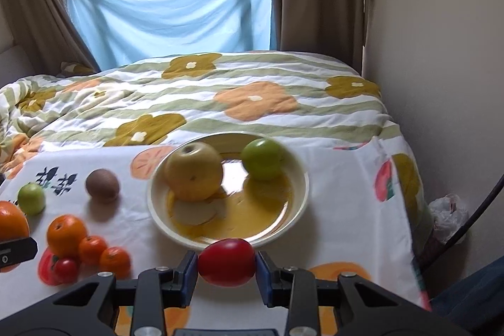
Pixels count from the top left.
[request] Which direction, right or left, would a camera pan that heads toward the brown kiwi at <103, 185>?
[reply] left
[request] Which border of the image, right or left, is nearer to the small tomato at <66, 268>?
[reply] left
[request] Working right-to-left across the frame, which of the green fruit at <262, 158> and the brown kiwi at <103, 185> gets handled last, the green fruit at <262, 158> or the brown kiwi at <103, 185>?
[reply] the brown kiwi
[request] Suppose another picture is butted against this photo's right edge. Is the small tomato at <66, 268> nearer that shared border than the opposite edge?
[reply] no
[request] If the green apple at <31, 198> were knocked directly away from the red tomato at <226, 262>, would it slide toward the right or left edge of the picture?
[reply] left
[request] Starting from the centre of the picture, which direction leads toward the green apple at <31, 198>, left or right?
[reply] left
